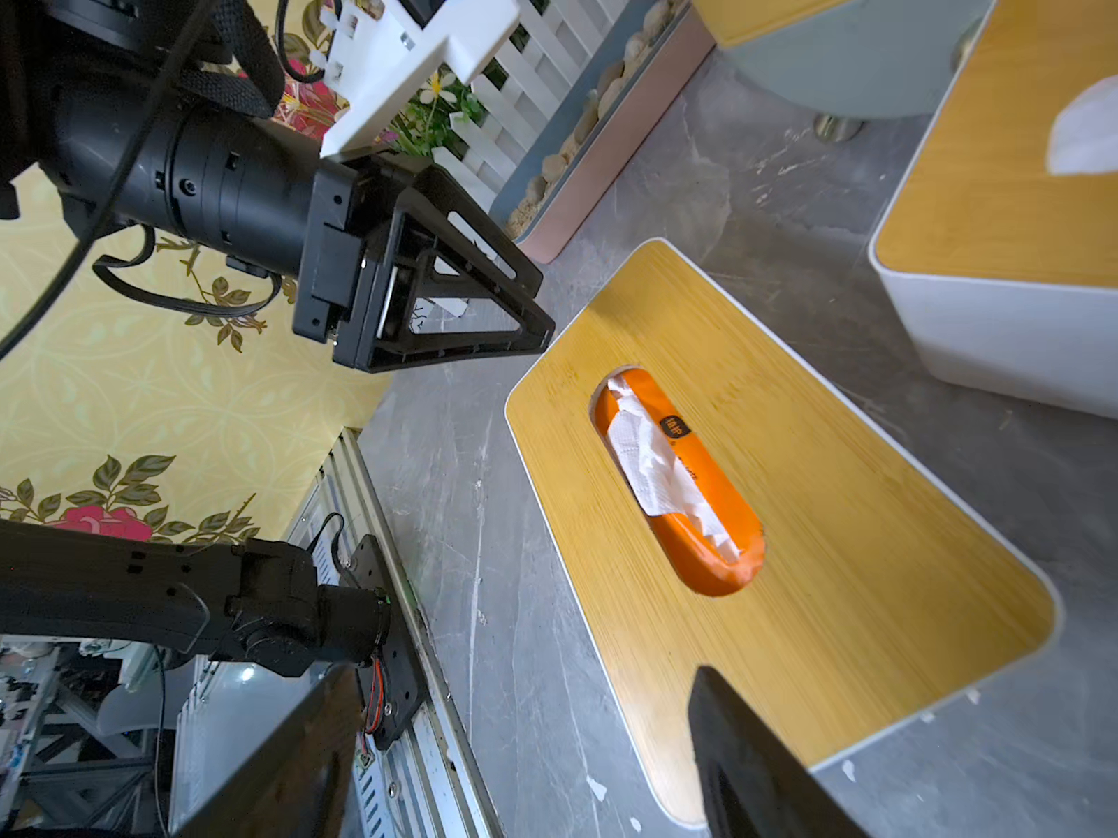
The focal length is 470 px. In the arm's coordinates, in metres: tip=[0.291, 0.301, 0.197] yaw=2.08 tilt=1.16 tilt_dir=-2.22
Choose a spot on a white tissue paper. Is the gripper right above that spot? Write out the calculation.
White tissue paper: at (661, 481)
Where the gripper would land: (714, 703)
Error right in the picture ≈ -0.005 m
Error up in the picture ≈ 0.076 m
Picture right, in the arm's axes = (cos(yaw), sin(yaw)) = (cos(2.08), sin(2.08)) = (-0.487, 0.873)
Picture up, in the arm's axes = (-sin(yaw), cos(yaw)) = (-0.873, -0.487)
Move = error right × picture right + error up × picture up = -0.005 × (-0.487, 0.873) + 0.076 × (-0.873, -0.487) = (-0.064, -0.041) m
Goal = tip + move = (0.291, 0.301) + (-0.064, -0.041) = (0.227, 0.260) m
Length of the move = √((-0.064)² + (-0.041)²) = 0.076 m
Lined up (within 0.02 m)? 0.076 ≥ 0.02, so no
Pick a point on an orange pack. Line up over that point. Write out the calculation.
Orange pack: at (712, 574)
Where the gripper would land: (714, 703)
Error right in the picture ≈ 0.006 m
Error up in the picture ≈ 0.040 m
Picture right, in the arm's axes = (cos(yaw), sin(yaw)) = (cos(2.08), sin(2.08)) = (-0.487, 0.873)
Picture up, in the arm's axes = (-sin(yaw), cos(yaw)) = (-0.873, -0.487)
Move = error right × picture right + error up × picture up = 0.006 × (-0.487, 0.873) + 0.040 × (-0.873, -0.487) = (-0.038, -0.014) m
Goal = tip + move = (0.291, 0.301) + (-0.038, -0.014) = (0.253, 0.287) m
Length of the move = √((-0.038)² + (-0.014)²) = 0.040 m
Already lined up (within 0.02 m)? 0.040 ≥ 0.02, so no
